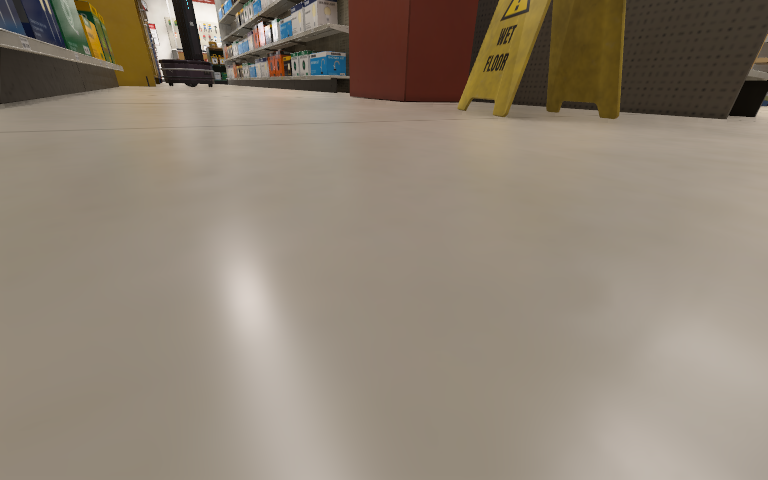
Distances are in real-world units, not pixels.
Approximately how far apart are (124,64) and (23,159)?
3.684 m

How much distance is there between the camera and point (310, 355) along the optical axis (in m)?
0.079

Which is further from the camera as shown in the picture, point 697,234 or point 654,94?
point 654,94

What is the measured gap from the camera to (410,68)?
145.6cm

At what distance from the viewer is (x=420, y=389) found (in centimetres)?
7.1

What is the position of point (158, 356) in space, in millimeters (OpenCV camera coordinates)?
(-56, 29, 77)

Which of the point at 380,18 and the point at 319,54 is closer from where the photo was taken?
the point at 380,18

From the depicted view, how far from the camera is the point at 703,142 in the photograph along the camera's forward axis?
19.00 inches

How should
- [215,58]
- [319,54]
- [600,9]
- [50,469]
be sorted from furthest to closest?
[215,58], [319,54], [600,9], [50,469]

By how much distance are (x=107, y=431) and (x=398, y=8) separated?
5.676 feet

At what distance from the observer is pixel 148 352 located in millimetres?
78

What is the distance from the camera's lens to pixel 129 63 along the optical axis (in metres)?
2.878

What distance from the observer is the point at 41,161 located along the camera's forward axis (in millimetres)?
249

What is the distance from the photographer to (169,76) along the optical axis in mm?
3350

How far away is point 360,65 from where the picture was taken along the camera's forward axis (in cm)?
177.5

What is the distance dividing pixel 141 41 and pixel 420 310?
4.008 metres

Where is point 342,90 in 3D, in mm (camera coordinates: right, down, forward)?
(-435, -1566, 3269)

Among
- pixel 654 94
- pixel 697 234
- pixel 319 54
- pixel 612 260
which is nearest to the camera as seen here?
pixel 612 260

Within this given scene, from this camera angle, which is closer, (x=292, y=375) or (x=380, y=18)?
(x=292, y=375)

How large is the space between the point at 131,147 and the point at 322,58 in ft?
10.440

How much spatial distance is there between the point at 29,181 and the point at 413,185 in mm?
249

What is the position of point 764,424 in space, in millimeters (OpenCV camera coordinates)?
(80, 39, 66)

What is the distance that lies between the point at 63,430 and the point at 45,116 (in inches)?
28.81
